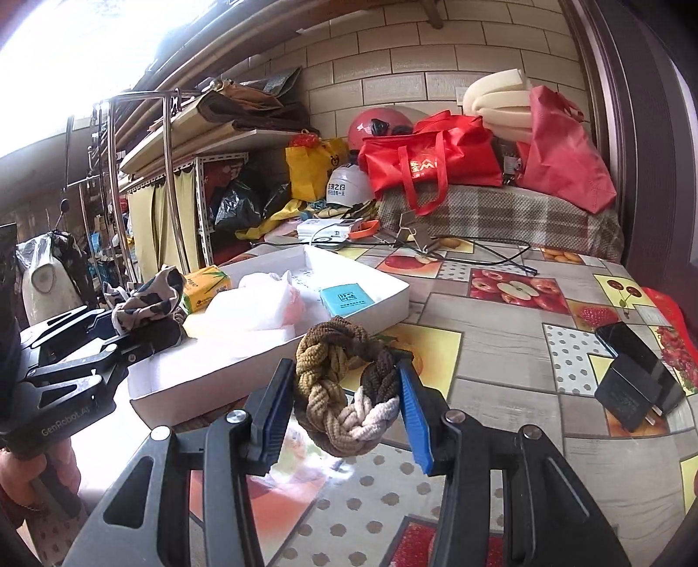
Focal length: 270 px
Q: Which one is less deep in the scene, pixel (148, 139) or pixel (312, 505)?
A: pixel (312, 505)
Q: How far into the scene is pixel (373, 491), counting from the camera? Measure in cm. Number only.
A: 13.4
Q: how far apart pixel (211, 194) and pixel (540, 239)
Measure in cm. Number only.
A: 122.5
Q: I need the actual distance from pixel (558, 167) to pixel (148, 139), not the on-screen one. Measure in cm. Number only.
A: 148.2
